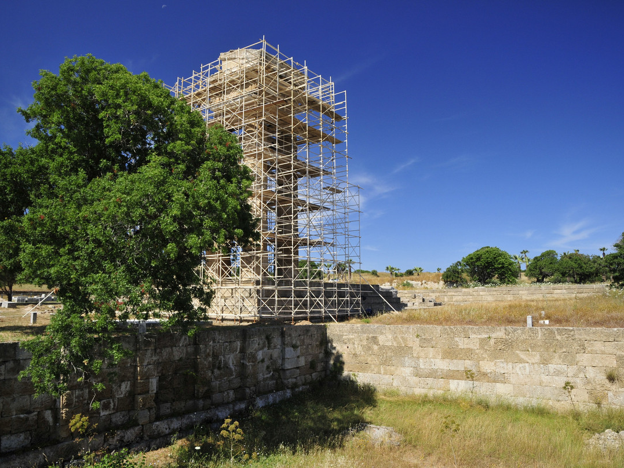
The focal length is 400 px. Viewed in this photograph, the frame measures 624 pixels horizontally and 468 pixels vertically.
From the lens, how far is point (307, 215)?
18312 millimetres

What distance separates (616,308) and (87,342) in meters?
14.6

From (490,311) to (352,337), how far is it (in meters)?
5.48

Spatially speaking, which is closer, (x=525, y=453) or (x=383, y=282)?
(x=525, y=453)

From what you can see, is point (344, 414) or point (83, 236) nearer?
point (83, 236)

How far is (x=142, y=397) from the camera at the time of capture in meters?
8.21

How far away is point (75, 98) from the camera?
26.9 feet

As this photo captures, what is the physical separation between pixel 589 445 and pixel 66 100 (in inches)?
483

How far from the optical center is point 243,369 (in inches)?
411

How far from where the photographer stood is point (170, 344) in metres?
8.90

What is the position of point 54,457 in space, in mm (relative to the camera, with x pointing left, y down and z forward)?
(4288, 3732, 6735)

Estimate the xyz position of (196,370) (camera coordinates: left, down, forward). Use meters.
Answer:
(2.67, 3.17, 9.36)

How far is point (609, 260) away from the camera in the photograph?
25.7m

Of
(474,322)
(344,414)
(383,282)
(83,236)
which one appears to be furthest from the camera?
(383,282)

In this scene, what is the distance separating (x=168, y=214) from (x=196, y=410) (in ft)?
16.2

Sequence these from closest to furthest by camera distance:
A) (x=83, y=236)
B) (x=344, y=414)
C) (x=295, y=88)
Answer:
(x=83, y=236), (x=344, y=414), (x=295, y=88)

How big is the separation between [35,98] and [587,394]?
539 inches

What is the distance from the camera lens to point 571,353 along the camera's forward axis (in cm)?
975

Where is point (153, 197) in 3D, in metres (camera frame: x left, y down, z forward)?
(2.68, -0.61, 6.83)

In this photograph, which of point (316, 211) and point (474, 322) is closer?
point (474, 322)

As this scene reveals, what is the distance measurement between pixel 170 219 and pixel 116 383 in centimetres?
361

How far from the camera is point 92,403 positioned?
6673 millimetres

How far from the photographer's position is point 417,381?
11354mm
